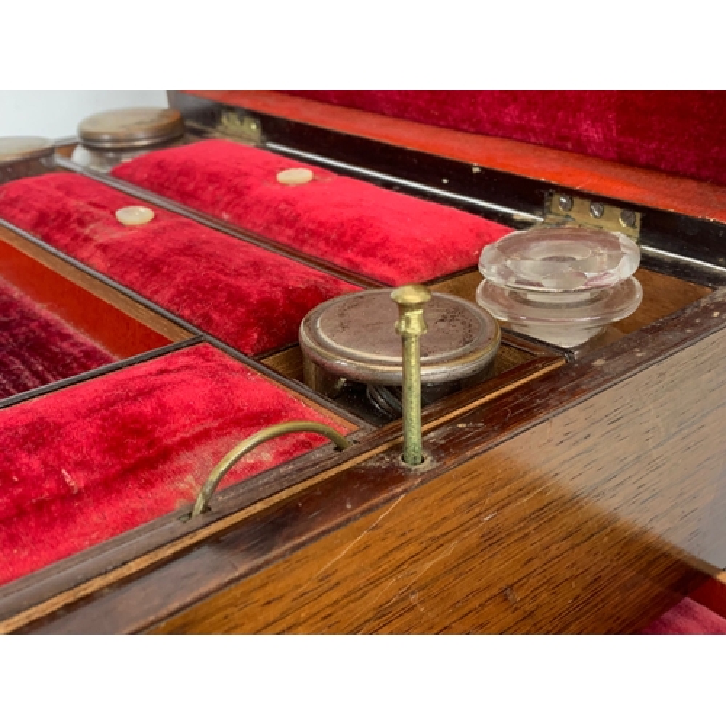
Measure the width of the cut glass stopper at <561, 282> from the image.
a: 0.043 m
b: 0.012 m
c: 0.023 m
a: 0.043 m
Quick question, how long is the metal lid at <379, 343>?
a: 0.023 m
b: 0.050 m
b: 0.050 m
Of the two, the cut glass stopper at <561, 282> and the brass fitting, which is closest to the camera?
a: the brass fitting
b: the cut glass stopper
a: the brass fitting
